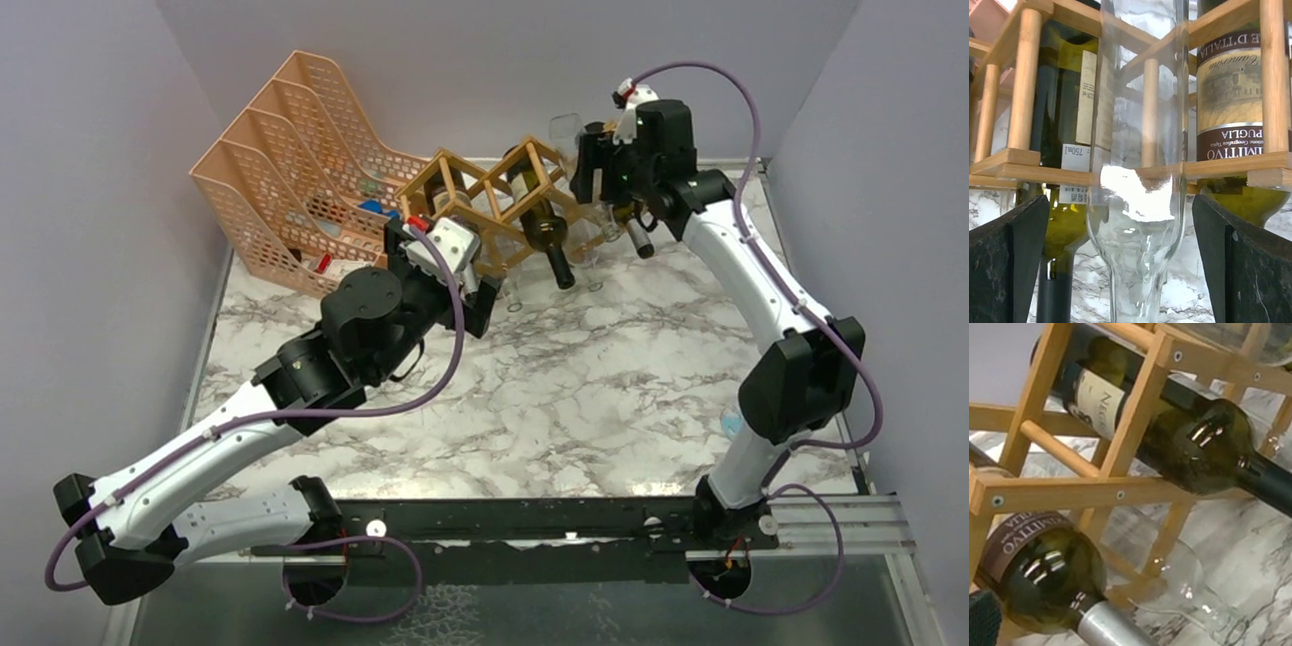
I need to know which is nearer the camera, the spot at (1073, 487) or the spot at (1142, 620).
=> spot at (1073, 487)
Let me know the depth of the spot at (1122, 626). I need it in cm. No need to be exact. Number only.
=> 36
At what distance from the camera does the spot at (1218, 417) appear in cm? No need to be exact. Number only.
=> 42
nearer the camera? the spot at (1071, 489) or the spot at (1182, 600)
=> spot at (1071, 489)
Let me know the depth of the spot at (1022, 502). I need it in cm. No need to be exact. Number only.
=> 36
Taking depth into account, what's the distance between the spot at (1071, 489) and the spot at (1122, 626) in cm? No need to be exact. Number only.
=> 9
